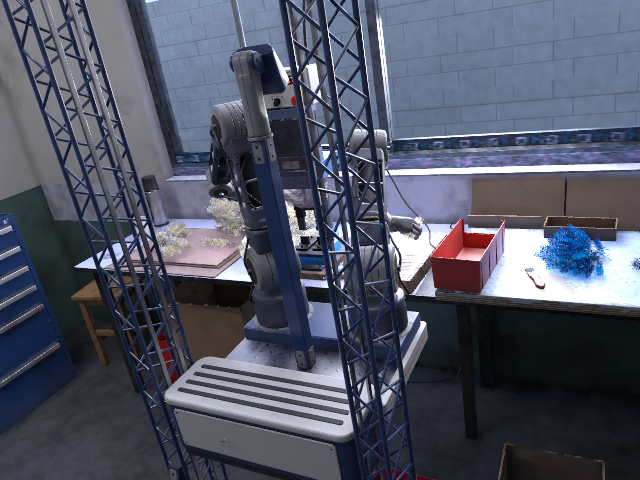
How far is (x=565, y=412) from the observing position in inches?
84.26

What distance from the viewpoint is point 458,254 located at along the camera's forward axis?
5.999ft

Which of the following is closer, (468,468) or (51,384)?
(468,468)

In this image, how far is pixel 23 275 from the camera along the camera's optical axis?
2.666m

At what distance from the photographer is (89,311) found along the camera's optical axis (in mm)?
2898

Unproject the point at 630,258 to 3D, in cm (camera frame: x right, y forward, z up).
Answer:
(94.6, 162.6, -5.6)

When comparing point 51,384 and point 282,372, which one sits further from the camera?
point 51,384

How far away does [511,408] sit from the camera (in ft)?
7.245

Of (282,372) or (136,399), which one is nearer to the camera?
(282,372)

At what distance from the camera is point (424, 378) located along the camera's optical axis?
2.473m

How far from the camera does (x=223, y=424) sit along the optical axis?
1077mm

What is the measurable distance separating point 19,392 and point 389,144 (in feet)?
7.157

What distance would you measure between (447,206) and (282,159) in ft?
2.462

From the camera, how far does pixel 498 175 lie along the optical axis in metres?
2.023

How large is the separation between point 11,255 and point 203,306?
104.0cm

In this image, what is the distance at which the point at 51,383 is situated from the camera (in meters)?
2.825

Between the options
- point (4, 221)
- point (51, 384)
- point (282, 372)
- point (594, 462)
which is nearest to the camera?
point (282, 372)

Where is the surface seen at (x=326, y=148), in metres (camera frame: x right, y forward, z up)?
(0.029, 2.379, 0.408)

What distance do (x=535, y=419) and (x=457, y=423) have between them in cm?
30.5

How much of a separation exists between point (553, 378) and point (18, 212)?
297.7cm

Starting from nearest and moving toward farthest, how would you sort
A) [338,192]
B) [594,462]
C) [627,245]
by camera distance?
1. [338,192]
2. [594,462]
3. [627,245]

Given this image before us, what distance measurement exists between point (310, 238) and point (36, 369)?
172.9 cm

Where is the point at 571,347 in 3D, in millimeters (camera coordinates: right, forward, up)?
(1028, 2181, -439)
